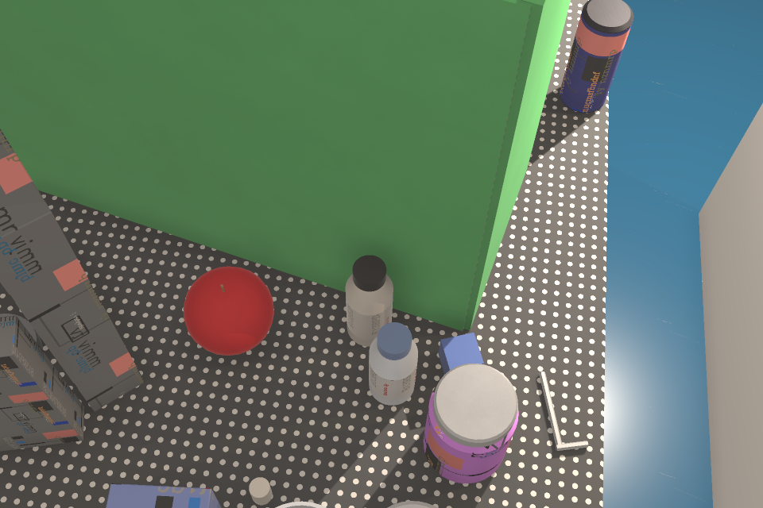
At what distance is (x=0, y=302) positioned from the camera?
88.6 centimetres

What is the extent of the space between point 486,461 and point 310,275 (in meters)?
0.266

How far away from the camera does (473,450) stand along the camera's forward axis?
721 mm

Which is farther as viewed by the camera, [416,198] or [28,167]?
[28,167]

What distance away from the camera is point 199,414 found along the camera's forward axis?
32.62 inches

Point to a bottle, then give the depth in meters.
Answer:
[393, 364], 0.768 meters

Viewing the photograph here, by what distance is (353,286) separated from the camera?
794mm

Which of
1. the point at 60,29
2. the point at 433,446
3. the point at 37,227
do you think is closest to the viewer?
the point at 37,227

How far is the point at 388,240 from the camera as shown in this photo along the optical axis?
78.3cm

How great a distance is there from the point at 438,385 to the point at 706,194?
1167 millimetres

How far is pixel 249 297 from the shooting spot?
0.812m

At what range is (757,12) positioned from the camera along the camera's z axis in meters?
1.975

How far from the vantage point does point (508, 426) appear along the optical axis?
71.3cm

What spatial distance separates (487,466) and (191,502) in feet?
0.812

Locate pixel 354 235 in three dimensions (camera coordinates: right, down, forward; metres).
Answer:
(-0.025, -0.017, 0.797)

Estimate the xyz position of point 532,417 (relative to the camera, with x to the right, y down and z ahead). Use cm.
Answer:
(14.1, 15.3, 83.2)

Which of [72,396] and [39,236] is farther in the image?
[72,396]

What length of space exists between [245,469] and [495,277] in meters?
0.312
